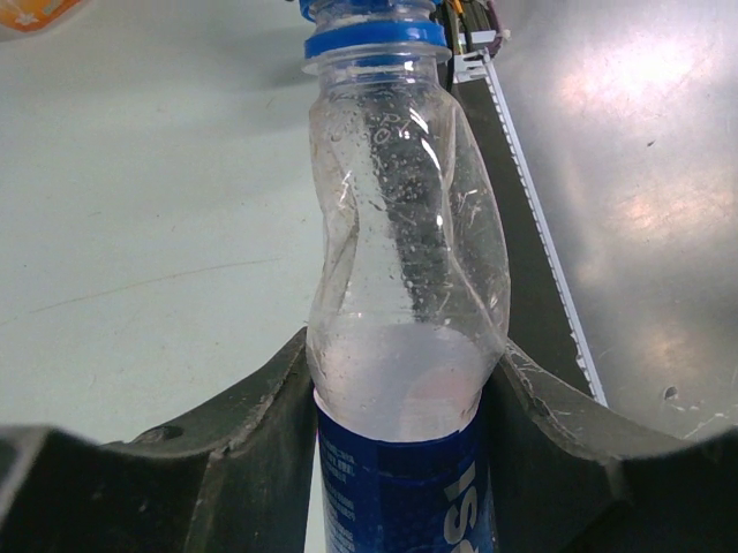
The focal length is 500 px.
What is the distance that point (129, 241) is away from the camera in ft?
1.35

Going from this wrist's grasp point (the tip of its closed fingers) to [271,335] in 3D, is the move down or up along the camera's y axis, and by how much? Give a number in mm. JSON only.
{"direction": "down", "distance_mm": 28}

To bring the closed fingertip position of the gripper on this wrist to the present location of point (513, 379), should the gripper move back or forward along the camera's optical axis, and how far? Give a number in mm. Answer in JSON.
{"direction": "back", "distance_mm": 51}

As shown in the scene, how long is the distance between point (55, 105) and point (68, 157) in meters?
0.05

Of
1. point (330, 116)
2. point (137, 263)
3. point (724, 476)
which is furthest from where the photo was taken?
point (137, 263)

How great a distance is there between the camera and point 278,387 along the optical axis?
3.82 inches

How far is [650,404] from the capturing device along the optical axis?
0.38m

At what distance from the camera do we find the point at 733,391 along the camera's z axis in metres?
0.39

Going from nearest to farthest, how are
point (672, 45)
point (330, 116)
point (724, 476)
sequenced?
point (724, 476) → point (330, 116) → point (672, 45)

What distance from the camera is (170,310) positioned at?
0.40 meters

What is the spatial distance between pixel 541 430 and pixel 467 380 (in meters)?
0.03

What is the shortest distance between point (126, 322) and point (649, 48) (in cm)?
55.9

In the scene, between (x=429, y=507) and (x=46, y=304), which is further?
(x=46, y=304)

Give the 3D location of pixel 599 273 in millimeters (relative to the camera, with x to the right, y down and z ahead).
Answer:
(201, -2, 416)

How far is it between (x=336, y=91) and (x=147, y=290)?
1.140 ft

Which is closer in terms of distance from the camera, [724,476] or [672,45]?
[724,476]

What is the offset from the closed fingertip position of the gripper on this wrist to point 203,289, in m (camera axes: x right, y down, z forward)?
(-0.140, -0.008, 0.254)

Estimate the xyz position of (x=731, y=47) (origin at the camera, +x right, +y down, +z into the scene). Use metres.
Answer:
(0.391, -0.247, 0.497)

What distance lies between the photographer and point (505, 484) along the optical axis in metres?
0.10

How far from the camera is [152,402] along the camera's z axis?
37.6cm

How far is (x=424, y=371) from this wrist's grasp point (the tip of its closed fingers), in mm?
54

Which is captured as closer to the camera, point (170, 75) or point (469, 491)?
point (469, 491)

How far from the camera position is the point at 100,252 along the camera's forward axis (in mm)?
408

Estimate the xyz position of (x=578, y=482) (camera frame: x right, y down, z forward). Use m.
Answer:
(0.024, 0.024, 0.055)

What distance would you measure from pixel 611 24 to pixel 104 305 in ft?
1.80

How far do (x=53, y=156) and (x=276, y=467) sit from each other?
1.445 ft

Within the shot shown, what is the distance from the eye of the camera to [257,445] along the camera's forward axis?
0.08 metres
